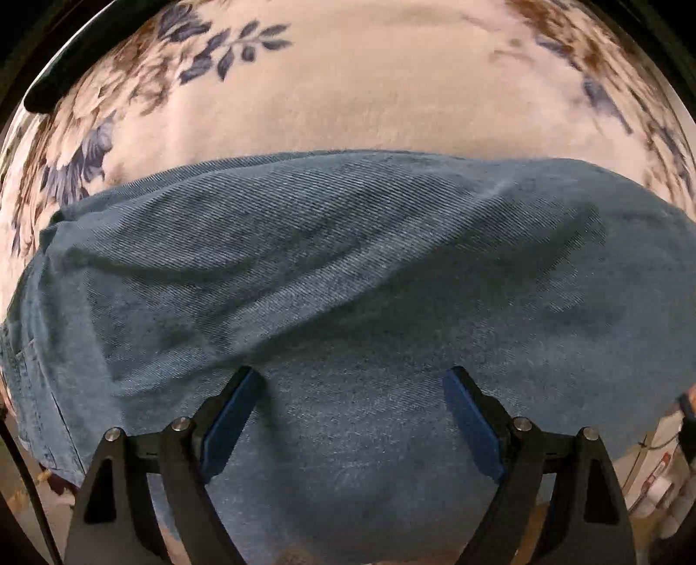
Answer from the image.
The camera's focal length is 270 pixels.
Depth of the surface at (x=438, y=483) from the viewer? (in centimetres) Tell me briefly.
The surface at (x=438, y=483) has a depth from the camera of 10.6 cm.
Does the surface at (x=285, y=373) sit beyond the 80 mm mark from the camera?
Yes.
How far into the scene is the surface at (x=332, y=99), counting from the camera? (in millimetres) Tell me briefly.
From the lens, the surface at (x=332, y=99) is about 146 mm away.
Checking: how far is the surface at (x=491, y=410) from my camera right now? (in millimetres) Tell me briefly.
In this image, the depth of the surface at (x=491, y=410) is roughly 75 mm.
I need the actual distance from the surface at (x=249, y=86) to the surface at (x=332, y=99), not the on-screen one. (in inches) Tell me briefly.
Measured point to point, the surface at (x=249, y=86) and the surface at (x=332, y=99) are 2.6 in apart.
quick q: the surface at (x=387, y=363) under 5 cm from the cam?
No.
